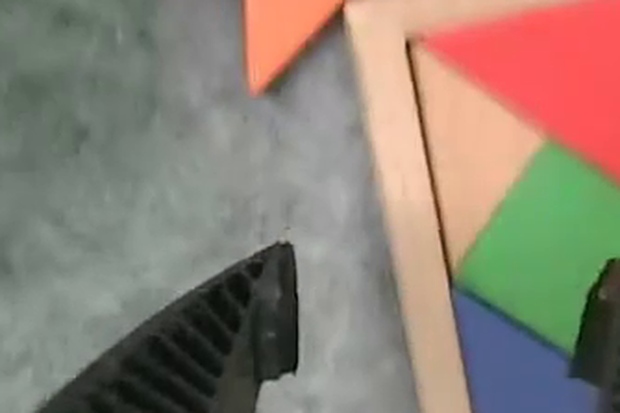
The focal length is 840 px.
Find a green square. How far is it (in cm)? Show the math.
Pixel: (561, 219)
Edges: (516, 321), (610, 181)
Size in pixels = √((610 - 516)² + (321 - 181)²) = 169 px
Real size ≈ 3.8 cm
Depth = focal length · real size / size in pixels = 840 · 3.8 / 169 = 18.9 cm
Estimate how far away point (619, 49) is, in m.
0.182
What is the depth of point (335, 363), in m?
0.192
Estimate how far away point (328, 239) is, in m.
0.188
